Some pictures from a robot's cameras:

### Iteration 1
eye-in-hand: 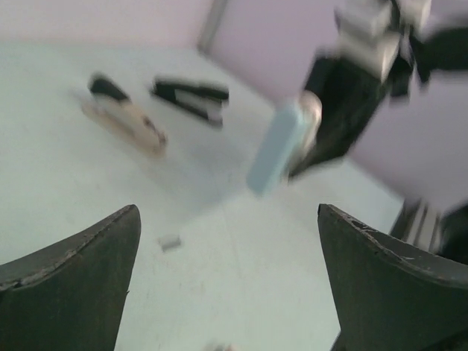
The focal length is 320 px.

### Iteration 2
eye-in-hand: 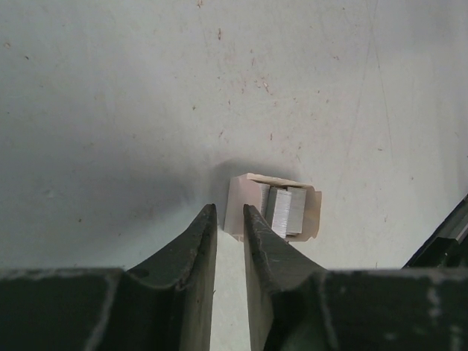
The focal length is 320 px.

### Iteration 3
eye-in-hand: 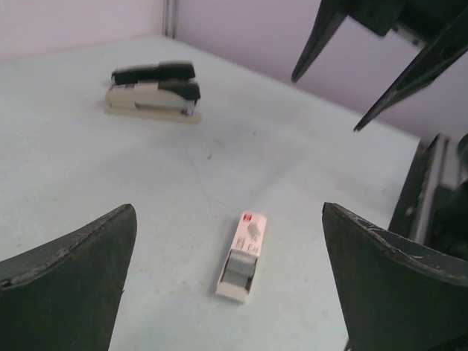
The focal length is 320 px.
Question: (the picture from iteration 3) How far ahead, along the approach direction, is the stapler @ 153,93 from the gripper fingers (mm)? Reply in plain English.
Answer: The approach depth from the fingertips to the stapler @ 153,93 is about 332 mm.

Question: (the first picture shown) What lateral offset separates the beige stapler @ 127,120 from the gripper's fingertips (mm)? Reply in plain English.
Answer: I need to move sideways to line up with the beige stapler @ 127,120, and the move is 152 mm left.

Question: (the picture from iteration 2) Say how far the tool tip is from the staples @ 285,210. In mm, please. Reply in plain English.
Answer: The Euclidean distance from the gripper fingertips to the staples @ 285,210 is 43 mm.

